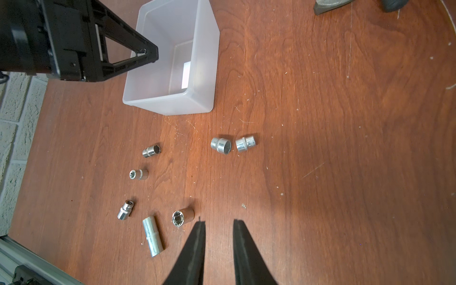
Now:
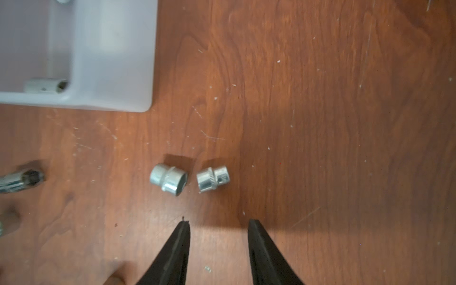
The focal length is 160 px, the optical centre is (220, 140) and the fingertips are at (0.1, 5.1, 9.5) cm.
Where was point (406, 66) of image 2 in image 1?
[385, 57]
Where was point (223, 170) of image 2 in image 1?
[251, 138]
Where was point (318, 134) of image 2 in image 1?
[317, 112]
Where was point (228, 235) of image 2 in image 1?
[256, 183]
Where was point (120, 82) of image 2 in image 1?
[200, 91]
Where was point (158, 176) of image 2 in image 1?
[214, 141]
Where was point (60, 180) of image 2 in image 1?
[167, 152]
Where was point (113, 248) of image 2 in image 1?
[189, 190]
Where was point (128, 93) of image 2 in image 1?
[203, 97]
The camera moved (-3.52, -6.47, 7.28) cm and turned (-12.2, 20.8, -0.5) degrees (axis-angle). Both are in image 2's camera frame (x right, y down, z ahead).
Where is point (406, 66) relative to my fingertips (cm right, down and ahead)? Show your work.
Match in image 1: (385, 57)
Lens distortion: small
With the camera's turn undone = (385, 57) rotated by (12.2, -20.8, 0.5) degrees = (307, 38)
Shift in x = 307 − 406 = -99 px
Pixels from centre = 307 − 220 = 87 px
Depth = (focal length × move right − pixels from centre × move ahead) ÷ shift = (160 × (-3.52) − 87 × 7.28) ÷ (-99) = (-563.2 − 633.36) ÷ (-99) = -1196.56 ÷ (-99) = 12.1 cm
Right of the camera ≈ 14.1 cm
Down from the camera ≈ -5.2 cm
Offset = (right, down, depth) − fingertips = (14.1, -5.2, 12.1) − (0.1, 5.1, 9.5) = (14.0, -10.3, 2.6) cm
Between the fingers? no
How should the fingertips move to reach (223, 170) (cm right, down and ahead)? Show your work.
Match in image 1: (251, 138)
Lens distortion: small
With the camera's turn undone = (251, 138) rotated by (12.2, -20.8, 0.5) degrees = (192, 103)
Shift in y = 103 − 170 = -67 px
Pixels from centre = 103 − 140 = -37 px
Depth = (focal length × move down − pixels from centre × move ahead) ÷ shift = (160 × (-6.47) − (-37) × 7.28) ÷ (-67) = (-1035.2 − (-269.36)) ÷ (-67) = -765.84 ÷ (-67) = 11.4 cm
Right of the camera = (x − centre x) × depth ÷ focal length = (223 − 220) × 11.4 ÷ 160 = 0.2 cm
Down from the camera = (y − centre y) × depth ÷ focal length = (170 − 140) × 11.4 ÷ 160 = 2.1 cm
Offset = (right, down, depth) − fingertips = (0.2, 2.1, 11.4) − (0.1, 5.1, 9.5) = (0.1, -3.0, 1.9) cm
Between the fingers? no
